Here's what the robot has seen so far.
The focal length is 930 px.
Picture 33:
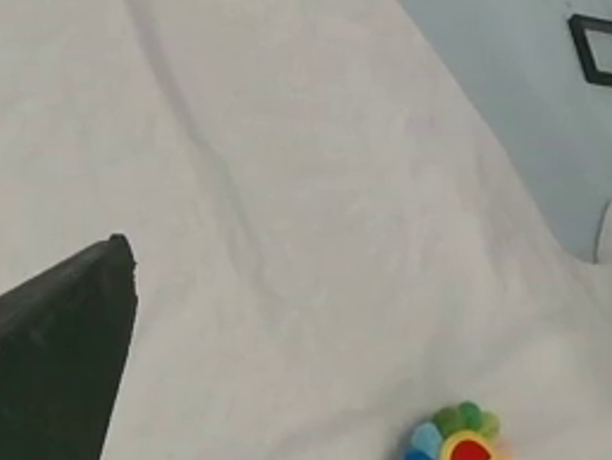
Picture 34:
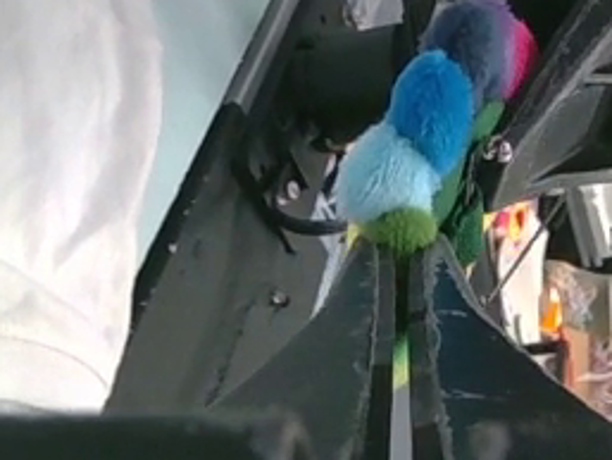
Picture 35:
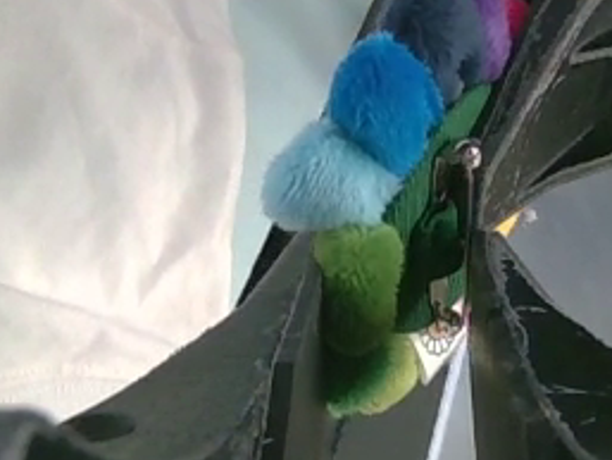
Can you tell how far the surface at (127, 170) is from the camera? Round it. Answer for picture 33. 56 cm
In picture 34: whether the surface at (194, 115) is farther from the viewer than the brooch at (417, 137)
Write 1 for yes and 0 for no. 1
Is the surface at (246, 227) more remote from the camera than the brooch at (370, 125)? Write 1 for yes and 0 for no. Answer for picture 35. 1
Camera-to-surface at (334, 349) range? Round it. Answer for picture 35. 13 cm
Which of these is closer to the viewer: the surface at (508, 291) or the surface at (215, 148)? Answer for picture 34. The surface at (215, 148)
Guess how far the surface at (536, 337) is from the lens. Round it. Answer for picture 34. 100 cm
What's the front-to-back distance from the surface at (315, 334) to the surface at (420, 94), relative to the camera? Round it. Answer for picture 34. 4 cm
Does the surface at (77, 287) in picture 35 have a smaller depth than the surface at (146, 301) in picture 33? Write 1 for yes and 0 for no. 1
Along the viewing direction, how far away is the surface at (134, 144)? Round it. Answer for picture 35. 34 cm
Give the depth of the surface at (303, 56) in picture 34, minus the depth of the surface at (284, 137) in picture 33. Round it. -9 cm
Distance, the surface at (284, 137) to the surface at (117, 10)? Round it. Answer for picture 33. 14 cm
